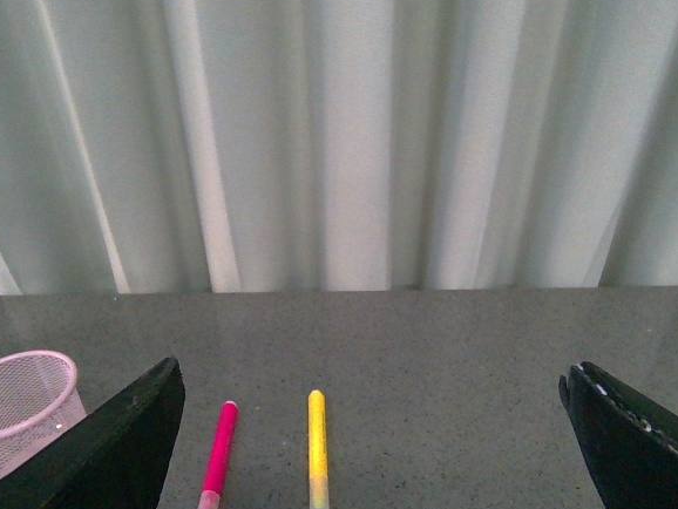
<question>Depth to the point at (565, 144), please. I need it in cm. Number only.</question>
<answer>58.9</answer>
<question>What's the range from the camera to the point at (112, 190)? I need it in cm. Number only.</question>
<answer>56.8</answer>
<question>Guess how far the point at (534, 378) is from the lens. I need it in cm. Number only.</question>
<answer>49.5</answer>
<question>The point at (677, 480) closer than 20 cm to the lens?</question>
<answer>yes</answer>
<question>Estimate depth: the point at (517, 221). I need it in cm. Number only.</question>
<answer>65.4</answer>
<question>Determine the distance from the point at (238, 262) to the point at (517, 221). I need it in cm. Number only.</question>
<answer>38.9</answer>
